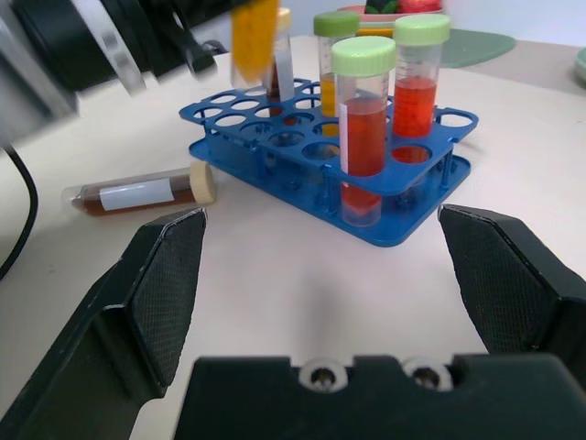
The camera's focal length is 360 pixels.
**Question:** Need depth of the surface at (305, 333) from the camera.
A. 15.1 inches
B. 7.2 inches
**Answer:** B. 7.2 inches

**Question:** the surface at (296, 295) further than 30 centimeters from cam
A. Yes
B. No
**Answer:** B. No

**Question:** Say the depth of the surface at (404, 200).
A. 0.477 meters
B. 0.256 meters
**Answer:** B. 0.256 meters

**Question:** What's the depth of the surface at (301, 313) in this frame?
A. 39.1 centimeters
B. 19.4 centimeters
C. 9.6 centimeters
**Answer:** B. 19.4 centimeters

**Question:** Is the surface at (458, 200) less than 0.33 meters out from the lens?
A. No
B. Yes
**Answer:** B. Yes

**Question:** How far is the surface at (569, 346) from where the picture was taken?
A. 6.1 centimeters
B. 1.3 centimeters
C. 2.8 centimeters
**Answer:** A. 6.1 centimeters

